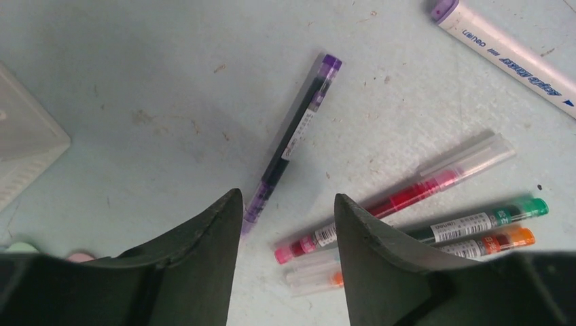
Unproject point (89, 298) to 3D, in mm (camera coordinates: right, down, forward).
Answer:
(-29, 19, 41)

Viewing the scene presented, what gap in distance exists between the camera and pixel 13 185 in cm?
17.5

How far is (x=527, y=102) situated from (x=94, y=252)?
279 millimetres

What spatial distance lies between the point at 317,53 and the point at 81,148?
0.155 meters

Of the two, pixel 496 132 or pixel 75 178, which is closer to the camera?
pixel 496 132

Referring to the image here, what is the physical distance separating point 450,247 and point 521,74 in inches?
3.85

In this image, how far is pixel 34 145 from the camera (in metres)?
0.159

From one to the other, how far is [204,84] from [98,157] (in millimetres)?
84

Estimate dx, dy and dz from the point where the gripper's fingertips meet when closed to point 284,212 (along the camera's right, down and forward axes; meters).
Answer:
(-0.001, 0.012, 0.029)

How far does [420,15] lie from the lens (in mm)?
142

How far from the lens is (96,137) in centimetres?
17.7

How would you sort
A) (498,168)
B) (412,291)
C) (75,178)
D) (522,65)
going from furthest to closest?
(75,178) → (498,168) → (522,65) → (412,291)

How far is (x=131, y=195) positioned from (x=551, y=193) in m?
0.246

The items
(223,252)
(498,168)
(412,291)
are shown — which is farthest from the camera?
(498,168)

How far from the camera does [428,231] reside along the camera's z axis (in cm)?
16.4

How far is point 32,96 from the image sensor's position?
0.174 m

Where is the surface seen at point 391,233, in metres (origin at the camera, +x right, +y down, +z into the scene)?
(0.032, 0.022, 0.091)

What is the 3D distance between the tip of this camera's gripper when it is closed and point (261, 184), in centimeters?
2.6

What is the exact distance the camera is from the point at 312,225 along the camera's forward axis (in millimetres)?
178

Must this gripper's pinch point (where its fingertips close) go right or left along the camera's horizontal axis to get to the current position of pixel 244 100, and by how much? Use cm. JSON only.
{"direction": "left", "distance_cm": 2.4}

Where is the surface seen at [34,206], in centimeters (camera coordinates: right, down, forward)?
(-17.2, 2.9, 19.5)

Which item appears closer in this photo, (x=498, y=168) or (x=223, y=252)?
(x=223, y=252)

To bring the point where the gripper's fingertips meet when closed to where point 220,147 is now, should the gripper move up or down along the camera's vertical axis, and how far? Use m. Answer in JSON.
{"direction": "up", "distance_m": 0.028}

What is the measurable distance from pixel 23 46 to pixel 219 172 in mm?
133

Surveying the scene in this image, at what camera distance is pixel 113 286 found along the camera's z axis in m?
0.046

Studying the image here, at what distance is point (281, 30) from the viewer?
0.150 m
